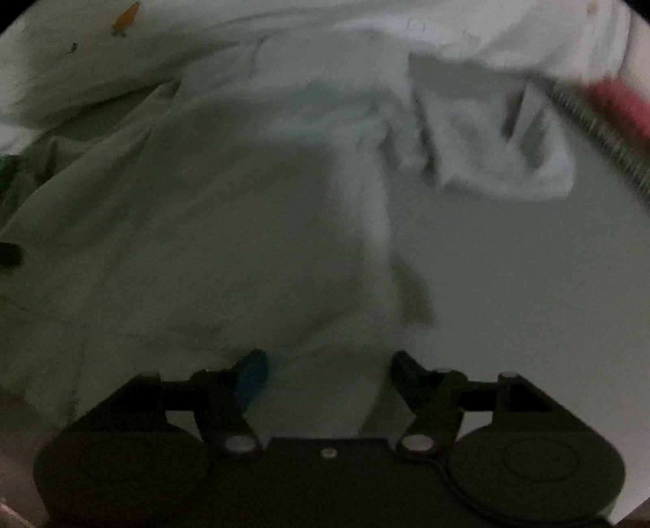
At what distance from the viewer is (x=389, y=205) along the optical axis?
0.702 ft

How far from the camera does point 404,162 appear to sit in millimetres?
231

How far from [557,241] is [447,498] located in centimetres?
26.3

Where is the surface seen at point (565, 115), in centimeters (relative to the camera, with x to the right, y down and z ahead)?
(33.8, -24.0, 28.7)

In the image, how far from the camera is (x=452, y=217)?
21.3 cm

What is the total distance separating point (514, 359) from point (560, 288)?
0.275ft

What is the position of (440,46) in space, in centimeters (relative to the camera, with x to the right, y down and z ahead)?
(16.5, -35.7, 33.1)

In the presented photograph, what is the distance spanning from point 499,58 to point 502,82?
5.2 centimetres

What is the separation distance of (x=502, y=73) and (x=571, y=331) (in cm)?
42.0

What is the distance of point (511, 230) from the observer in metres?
0.211

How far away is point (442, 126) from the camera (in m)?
0.251

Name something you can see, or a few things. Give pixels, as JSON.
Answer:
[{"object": "printed sheet", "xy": [81, 61]}]

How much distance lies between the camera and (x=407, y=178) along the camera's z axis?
225mm

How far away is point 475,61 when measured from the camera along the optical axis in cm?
34.0

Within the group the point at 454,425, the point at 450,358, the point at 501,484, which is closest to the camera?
the point at 501,484

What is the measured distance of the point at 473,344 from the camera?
174 millimetres

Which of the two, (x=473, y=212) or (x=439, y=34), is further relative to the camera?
(x=439, y=34)

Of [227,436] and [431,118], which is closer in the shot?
[227,436]
